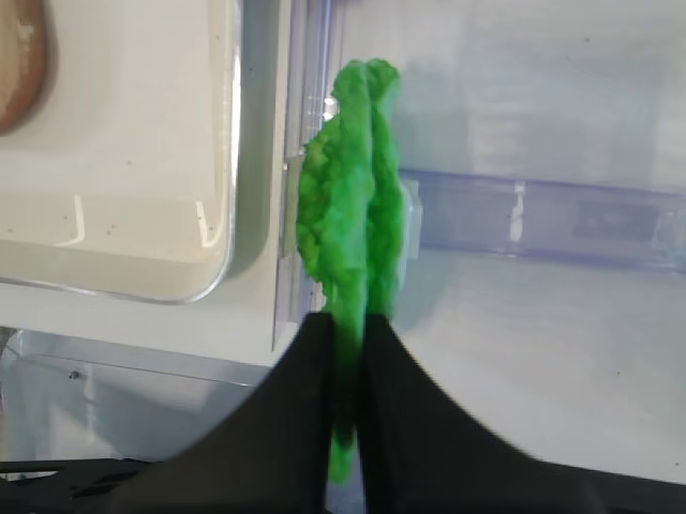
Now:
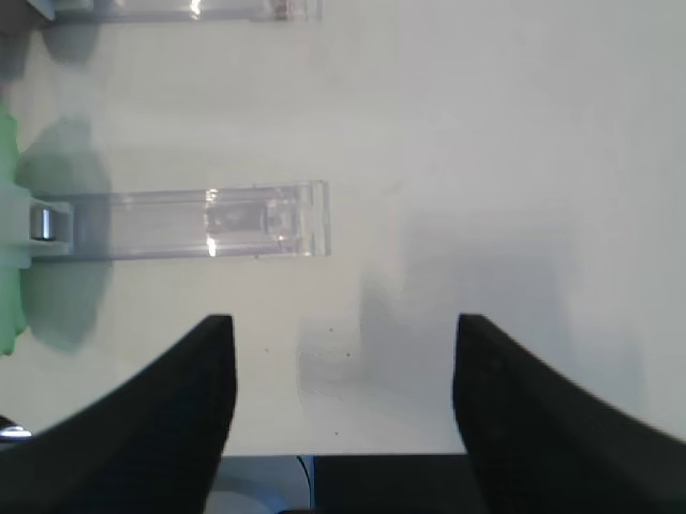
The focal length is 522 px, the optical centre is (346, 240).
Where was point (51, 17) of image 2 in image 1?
out of view
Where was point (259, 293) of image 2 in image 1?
[630, 312]
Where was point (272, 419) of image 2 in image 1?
[613, 438]
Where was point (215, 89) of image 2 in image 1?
[638, 45]
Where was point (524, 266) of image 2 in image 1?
out of view
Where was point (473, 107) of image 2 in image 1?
out of view
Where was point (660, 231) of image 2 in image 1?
out of view
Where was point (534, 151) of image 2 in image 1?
out of view
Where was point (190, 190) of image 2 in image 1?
[571, 179]
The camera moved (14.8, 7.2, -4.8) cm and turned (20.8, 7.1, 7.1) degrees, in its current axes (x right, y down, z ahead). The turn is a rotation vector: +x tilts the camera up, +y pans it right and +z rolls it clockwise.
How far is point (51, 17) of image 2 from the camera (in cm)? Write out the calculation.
In image 1: out of view, so can't triangulate
Estimated depth ≈ 26.9 cm
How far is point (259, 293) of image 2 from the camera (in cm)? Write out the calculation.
In image 1: (630, 312)
Lens distortion: small
With the camera's turn undone = (630, 312) rotated by (-20.8, -7.1, -7.1) degrees = (595, 477)
Parallax in x = 595 − 259 = 336 px
Pixels from centre = 595 − 346 = 249 px
Depth = (focal length × move right − pixels from centre × move ahead) / parallax = (522 × 14.8 − 249 × (-4.8)) / 336 = (7725.6 − (-1195.2)) / 336 = 8920.8 / 336 = 26.5 cm
